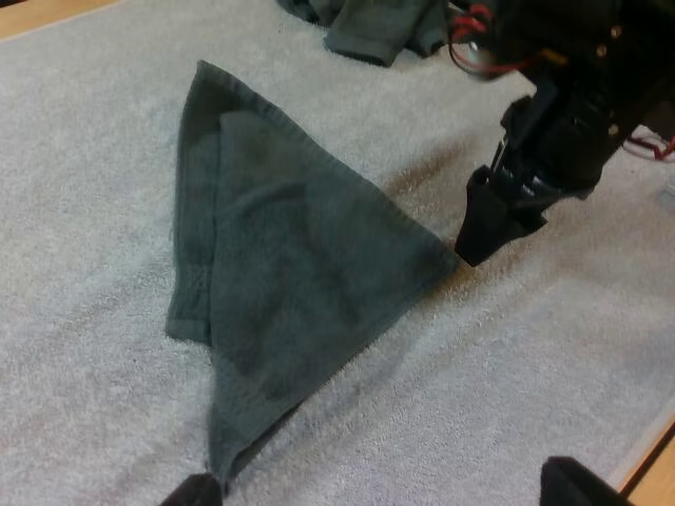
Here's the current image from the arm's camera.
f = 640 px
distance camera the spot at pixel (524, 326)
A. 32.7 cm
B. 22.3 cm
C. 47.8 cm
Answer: C
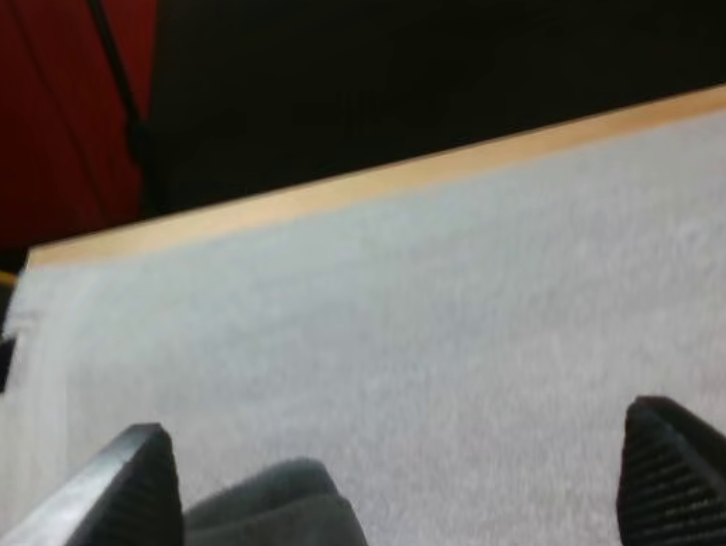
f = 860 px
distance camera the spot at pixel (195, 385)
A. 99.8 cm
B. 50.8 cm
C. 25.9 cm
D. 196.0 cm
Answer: B
